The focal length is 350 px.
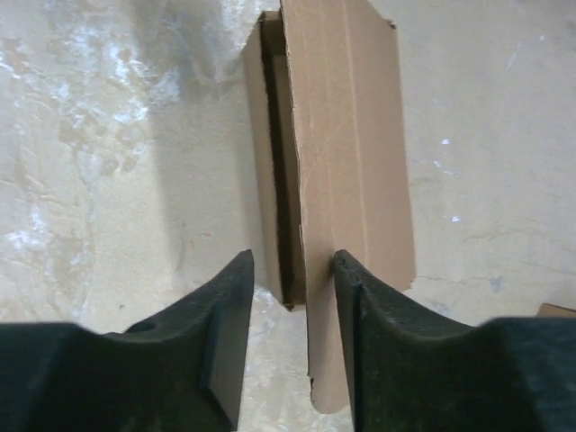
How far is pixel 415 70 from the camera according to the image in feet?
0.998

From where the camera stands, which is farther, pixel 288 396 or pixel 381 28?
pixel 288 396

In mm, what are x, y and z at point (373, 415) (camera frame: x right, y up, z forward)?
(18, -44, 79)

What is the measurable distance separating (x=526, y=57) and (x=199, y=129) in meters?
0.330

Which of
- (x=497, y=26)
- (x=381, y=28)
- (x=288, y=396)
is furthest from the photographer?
(x=497, y=26)

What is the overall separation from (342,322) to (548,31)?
0.409 m

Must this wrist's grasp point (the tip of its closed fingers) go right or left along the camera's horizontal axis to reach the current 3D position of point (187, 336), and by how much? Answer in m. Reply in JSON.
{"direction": "left", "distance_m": 0.019}

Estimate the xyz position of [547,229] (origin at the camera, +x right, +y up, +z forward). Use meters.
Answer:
(0.269, -0.010, 0.370)

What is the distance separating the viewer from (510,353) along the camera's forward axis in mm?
32

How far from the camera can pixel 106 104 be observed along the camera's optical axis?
22.6cm

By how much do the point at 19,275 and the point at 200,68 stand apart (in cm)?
17.6

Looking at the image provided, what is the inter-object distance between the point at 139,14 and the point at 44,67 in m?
0.068

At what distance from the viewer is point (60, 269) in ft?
0.727

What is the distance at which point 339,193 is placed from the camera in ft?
0.517

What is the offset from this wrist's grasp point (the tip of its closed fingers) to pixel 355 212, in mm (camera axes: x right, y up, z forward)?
(30, 20, 17)

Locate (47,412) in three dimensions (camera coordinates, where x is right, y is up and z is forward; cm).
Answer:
(-2.3, -1.8, 3.2)

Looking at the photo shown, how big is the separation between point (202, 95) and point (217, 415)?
0.707ft

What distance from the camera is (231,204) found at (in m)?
0.256

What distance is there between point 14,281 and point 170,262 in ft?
0.299

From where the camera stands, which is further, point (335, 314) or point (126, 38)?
point (126, 38)

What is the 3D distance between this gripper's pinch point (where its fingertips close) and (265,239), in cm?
11.8

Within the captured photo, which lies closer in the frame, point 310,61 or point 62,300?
point 310,61

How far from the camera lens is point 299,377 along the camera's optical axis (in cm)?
28.0

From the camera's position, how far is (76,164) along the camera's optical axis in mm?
222

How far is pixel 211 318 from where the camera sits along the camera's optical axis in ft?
0.268

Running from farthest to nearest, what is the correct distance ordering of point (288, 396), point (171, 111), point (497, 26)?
point (497, 26) > point (288, 396) > point (171, 111)

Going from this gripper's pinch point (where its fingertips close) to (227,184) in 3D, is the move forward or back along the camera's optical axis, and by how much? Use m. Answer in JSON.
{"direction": "forward", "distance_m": 0.105}
